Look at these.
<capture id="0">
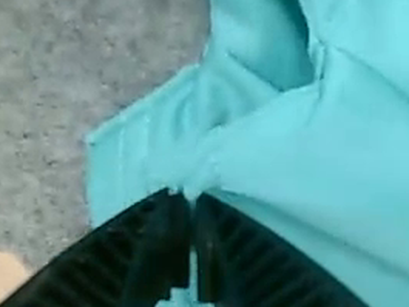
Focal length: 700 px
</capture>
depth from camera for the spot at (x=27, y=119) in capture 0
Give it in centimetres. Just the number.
15.6
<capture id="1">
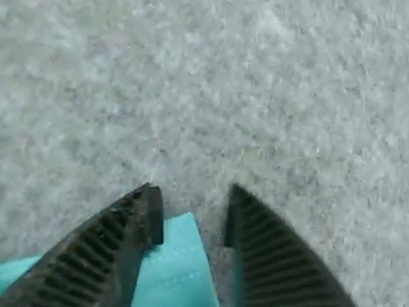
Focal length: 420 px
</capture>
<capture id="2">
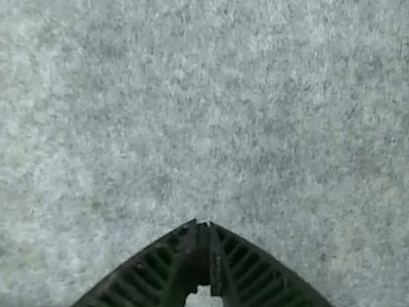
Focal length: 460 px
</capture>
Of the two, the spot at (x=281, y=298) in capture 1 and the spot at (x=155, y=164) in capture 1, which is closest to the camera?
spot at (x=281, y=298) in capture 1
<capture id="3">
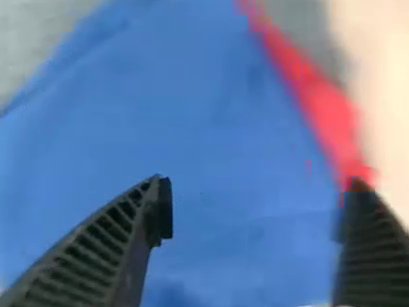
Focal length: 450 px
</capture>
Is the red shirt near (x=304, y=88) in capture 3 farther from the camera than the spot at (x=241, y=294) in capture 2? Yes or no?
yes
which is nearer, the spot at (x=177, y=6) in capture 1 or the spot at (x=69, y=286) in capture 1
spot at (x=69, y=286) in capture 1
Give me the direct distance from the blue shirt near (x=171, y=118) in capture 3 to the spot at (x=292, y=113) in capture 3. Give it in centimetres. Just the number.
6.2
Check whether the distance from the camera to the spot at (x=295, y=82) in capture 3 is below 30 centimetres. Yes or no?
yes
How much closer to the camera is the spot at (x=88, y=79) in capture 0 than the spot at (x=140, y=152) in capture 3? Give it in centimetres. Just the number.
8.3
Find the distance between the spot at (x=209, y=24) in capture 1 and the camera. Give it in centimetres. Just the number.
12.4
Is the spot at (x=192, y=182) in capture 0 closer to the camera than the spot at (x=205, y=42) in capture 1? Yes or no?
no
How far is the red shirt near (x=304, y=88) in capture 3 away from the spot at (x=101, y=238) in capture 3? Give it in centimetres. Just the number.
16.2
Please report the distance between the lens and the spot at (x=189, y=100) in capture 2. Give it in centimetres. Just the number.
15.2
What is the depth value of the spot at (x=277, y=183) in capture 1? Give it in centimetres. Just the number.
13.5
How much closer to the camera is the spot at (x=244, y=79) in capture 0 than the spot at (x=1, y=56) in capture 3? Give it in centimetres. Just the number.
10.8
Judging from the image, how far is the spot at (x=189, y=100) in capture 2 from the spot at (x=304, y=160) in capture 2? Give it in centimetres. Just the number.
4.2
